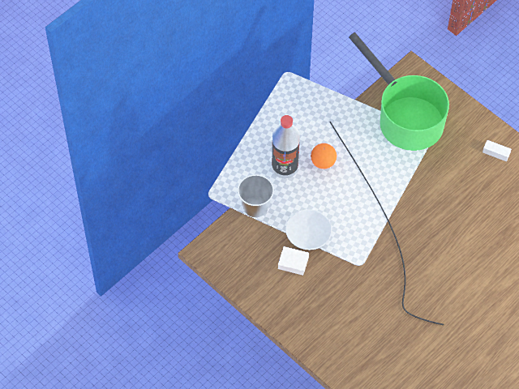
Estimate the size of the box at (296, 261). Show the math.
Physical size ≈ 6.3 cm
Edges: (280, 257), (306, 264)
Size in pixels = √((306 − 280)² + (264 − 257)²) = 27 px
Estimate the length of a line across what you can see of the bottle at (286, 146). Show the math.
Physical size ≈ 6.3 cm
Edges: (273, 146), (298, 147)
Size in pixels = √((298 − 273)² + (147 − 146)²) = 25 px
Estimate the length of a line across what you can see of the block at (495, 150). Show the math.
Physical size ≈ 6.5 cm
Edges: (484, 146), (508, 155)
Size in pixels = √((508 − 484)² + (155 − 146)²) = 26 px
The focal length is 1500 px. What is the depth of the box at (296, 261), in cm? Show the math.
Distance from the camera = focal length × physical size / size in pixels = 1500 × 6.3 / 27 = 350.0 cm
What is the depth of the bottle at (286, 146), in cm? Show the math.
Distance from the camera = focal length × physical size / size in pixels = 1500 × 6.3 / 25 = 378.0 cm
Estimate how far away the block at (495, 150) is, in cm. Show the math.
Distance from the camera = focal length × physical size / size in pixels = 1500 × 6.5 / 26 = 375.0 cm
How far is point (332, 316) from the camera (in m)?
3.583
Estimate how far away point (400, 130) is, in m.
3.754
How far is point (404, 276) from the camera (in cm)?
363.3
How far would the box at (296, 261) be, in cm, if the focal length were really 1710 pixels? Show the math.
Distance from the camera = focal length × physical size / size in pixels = 1710 × 6.3 / 27 = 399.0 cm
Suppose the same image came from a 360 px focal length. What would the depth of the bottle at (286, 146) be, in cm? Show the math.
Distance from the camera = focal length × physical size / size in pixels = 360 × 6.3 / 25 = 90.7 cm
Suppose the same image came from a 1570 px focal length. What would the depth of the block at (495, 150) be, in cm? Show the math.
Distance from the camera = focal length × physical size / size in pixels = 1570 × 6.5 / 26 = 392.5 cm
